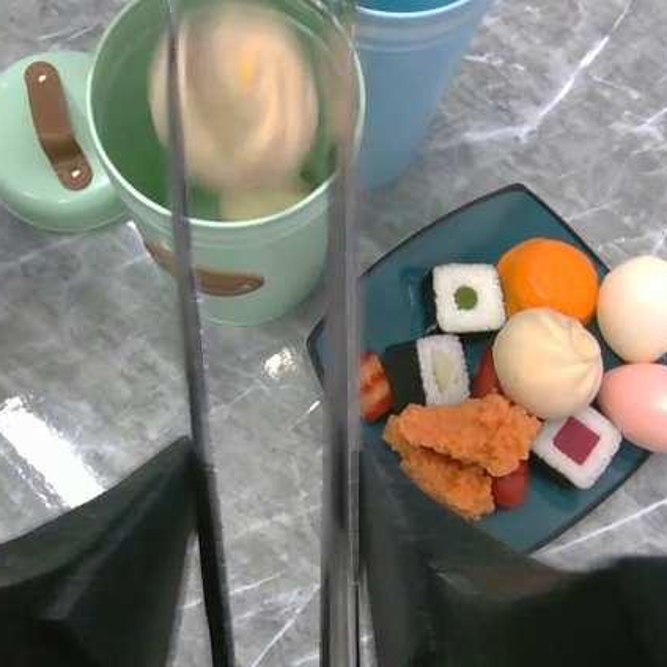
**What forward advance puts the fingertips level with the plate at pixel (479, 232), in inches? Answer in a sentence.**
The along-axis distance from the fingertips to the plate at pixel (479, 232) works out to 9 inches.

**What forward advance puts the fingertips level with the pink egg at pixel (659, 408), in inches? Answer in a sentence.**
The along-axis distance from the fingertips to the pink egg at pixel (659, 408) works out to 5 inches.

**What forward advance puts the fingertips level with the food at pixel (647, 294), in inches? Answer in a sentence.**
The along-axis distance from the fingertips to the food at pixel (647, 294) works out to 6 inches.

**What forward advance puts the fingertips level with the green cup at pixel (258, 266), in inches? Answer in a sentence.**
The along-axis distance from the fingertips to the green cup at pixel (258, 266) works out to 5 inches.

**How far do I shift left or right to line up with the pink egg at pixel (659, 408), in inches? Answer in a sentence.**
The arm's lateral step to align the jaws with the pink egg at pixel (659, 408) is 8 inches to the right.

**Looking at the gripper, is the food at pixel (647, 294) off to its left or its right? Answer in a sentence.**
The side of the gripper that the food at pixel (647, 294) is on is the right.

**Where does the plate at pixel (479, 232) sit laterally compared with the fingertips, in inches? Answer in a sentence.**
The off-center distance of the plate at pixel (479, 232) from the gripper centerline is 4 inches to the right.

